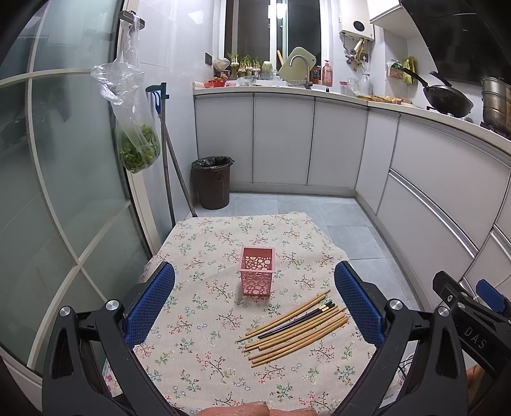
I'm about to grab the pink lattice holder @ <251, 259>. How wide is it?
Around 73 millimetres.
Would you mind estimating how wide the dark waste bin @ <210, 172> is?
Around 231 millimetres.
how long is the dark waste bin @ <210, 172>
Around 369 millimetres.
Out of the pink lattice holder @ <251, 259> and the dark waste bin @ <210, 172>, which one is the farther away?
The dark waste bin.
